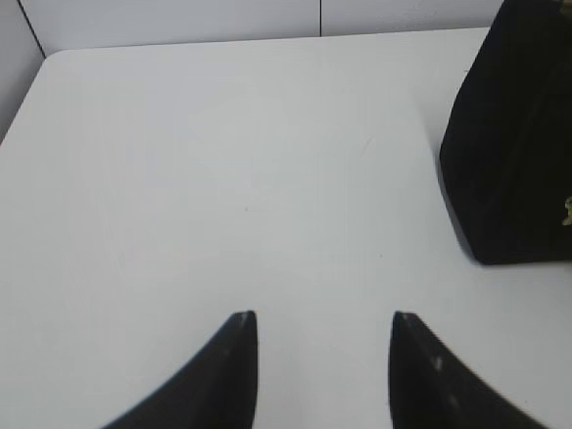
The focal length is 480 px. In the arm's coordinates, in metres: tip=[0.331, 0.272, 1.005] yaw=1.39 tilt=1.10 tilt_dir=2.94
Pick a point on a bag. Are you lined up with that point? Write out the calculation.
Bag: at (519, 147)
Where the gripper would land if lowered straight down: below the picture
Offset right in the picture ~ 0.132 m
Offset up in the picture ~ 0.192 m
Picture right, in the arm's axes = (cos(yaw), sin(yaw)) = (cos(1.39), sin(1.39)) = (0.180, 0.984)
Picture up, in the arm's axes = (-sin(yaw), cos(yaw)) = (-0.984, 0.180)
Move = offset right * picture right + offset up * picture up = 0.132 * (0.180, 0.984) + 0.192 * (-0.984, 0.180) = (-0.165, 0.164) m
New position = tip + move = (0.331, 0.272) + (-0.165, 0.164) = (0.166, 0.436) m
Distance to move = sqrt((-0.165)**2 + 0.164**2) = 0.233 m
Lined up (within 0.02 m)? 0.233 >= 0.02, so no
